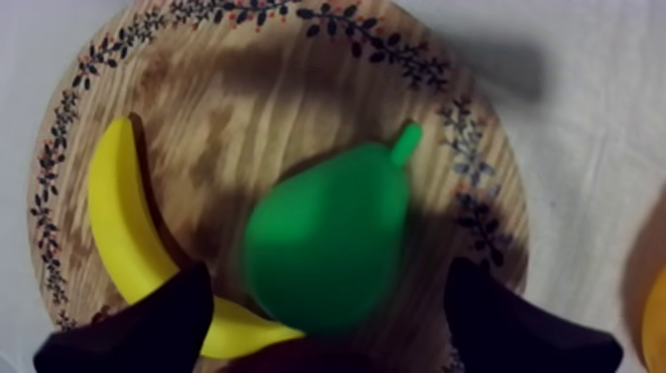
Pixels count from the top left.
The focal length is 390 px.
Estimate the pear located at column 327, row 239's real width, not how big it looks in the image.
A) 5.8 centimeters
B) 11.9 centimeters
A
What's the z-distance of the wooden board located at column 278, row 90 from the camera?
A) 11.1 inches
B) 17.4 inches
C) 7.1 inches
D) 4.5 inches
C
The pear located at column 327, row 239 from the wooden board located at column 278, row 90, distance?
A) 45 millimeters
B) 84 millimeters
B
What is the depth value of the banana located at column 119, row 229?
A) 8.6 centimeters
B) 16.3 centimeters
B
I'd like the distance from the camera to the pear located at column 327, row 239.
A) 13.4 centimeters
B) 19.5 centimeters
A
